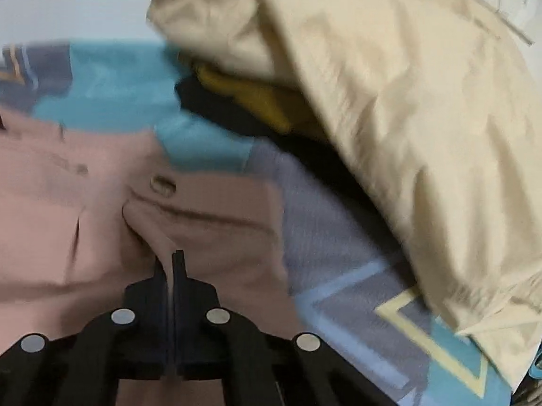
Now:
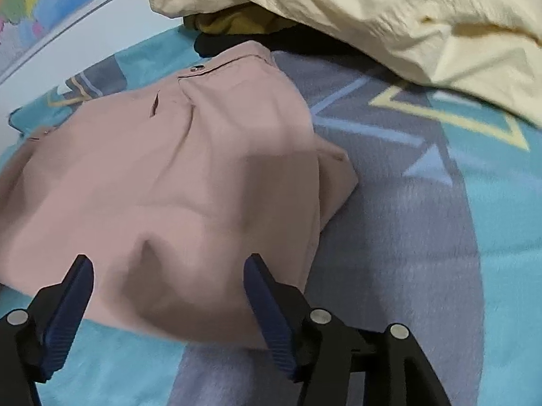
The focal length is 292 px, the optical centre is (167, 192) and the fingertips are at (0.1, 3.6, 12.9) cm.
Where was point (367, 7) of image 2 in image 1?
[475, 266]
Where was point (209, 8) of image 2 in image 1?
[234, 66]
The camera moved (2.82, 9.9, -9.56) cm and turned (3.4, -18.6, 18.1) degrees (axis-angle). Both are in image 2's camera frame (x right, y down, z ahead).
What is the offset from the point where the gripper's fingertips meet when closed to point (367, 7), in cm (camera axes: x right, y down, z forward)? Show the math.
Match in image 1: (475, 266)
Lens distortion: too large to triangulate
Depth by eye ≈ 11.8 cm
Right of the camera ≈ 12.1 cm
Down from the camera ≈ -11.2 cm
From the fingertips = (right, down, depth) − fingertips = (12.1, -11.2, 11.8) − (0.1, 3.6, 12.9) = (12.0, -14.8, -1.1) cm
Would the fingertips close on that exact spot? no
